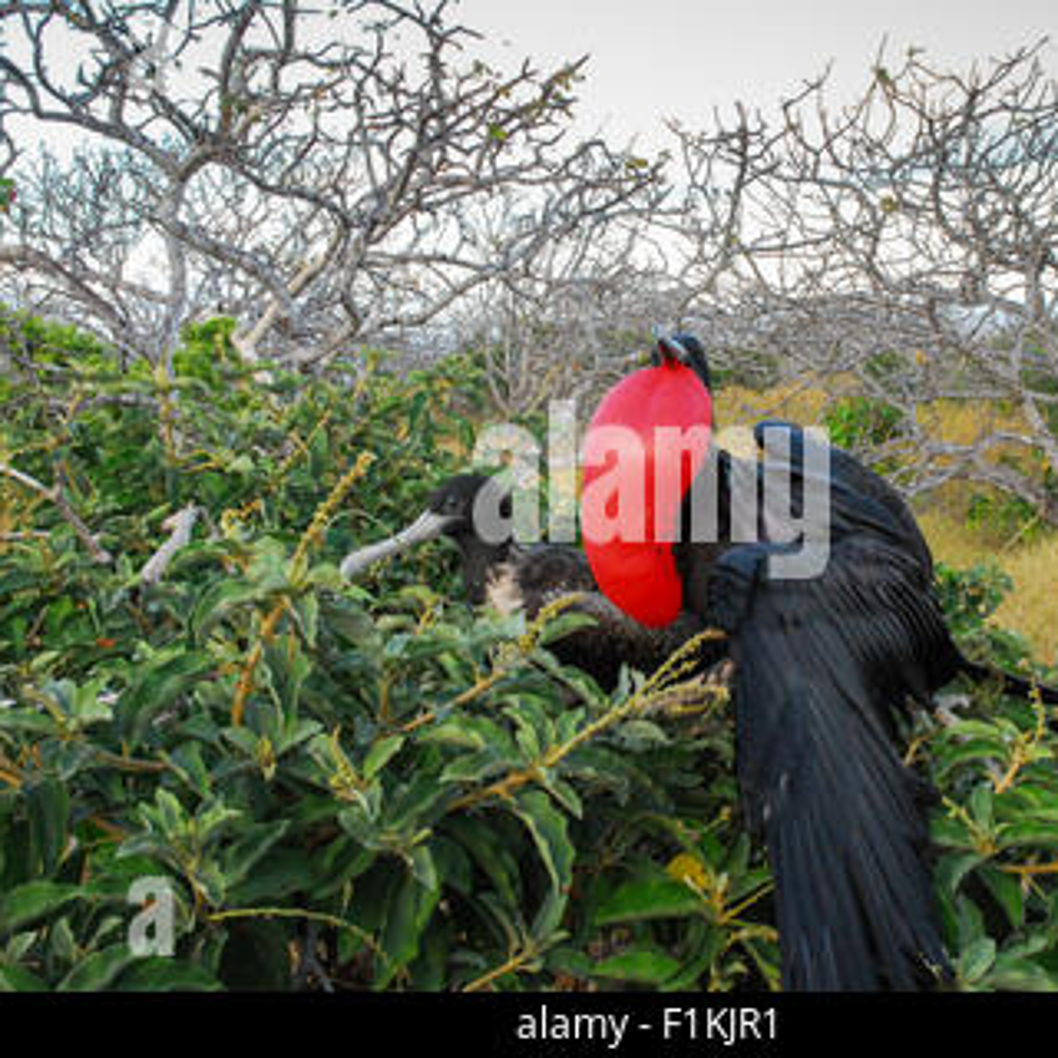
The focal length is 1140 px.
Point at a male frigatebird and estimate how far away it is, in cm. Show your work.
Position in the image: (795, 666)
Endpoints: (669, 342), (927, 983)
Size in pixels = √((927 - 669)² + (983 - 342)²) = 691 px
True size ≈ 63.1 cm
Depth = focal length × true size / size in pixels = 1140 × 63.1 / 691 = 104.1 cm
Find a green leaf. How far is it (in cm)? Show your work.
Position in the image: (649, 900)
Endpoints: (596, 910), (699, 897)
Size in pixels = √((699 - 596)² + (910 - 897)²) = 104 px
True size ≈ 7.7 cm
Depth = focal length × true size / size in pixels = 1140 × 7.7 / 104 = 84.4 cm
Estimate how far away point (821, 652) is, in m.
1.046
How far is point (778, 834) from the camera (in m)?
0.875
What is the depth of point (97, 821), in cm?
83.2
